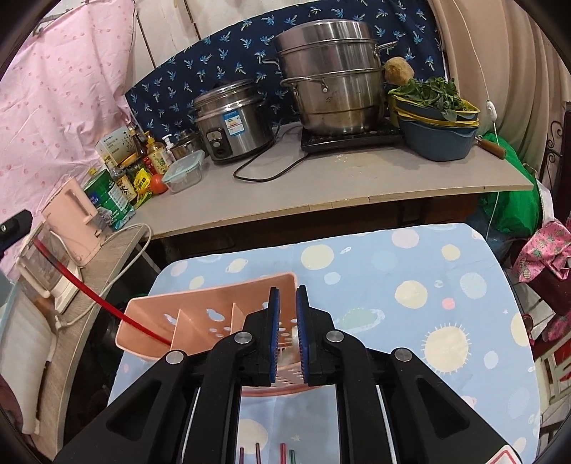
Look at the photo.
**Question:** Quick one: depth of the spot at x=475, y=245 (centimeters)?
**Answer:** Approx. 27.4 centimeters.

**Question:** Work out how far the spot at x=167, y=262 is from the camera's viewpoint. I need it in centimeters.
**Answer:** Approx. 68.2 centimeters.

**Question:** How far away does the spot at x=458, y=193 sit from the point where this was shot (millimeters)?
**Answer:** Approx. 349 millimeters.

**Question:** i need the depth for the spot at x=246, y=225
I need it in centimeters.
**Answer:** Approx. 54.6 centimeters.

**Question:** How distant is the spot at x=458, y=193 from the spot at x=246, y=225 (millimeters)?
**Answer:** Approx. 502 millimeters.

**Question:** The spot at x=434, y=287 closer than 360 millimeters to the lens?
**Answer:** Yes.

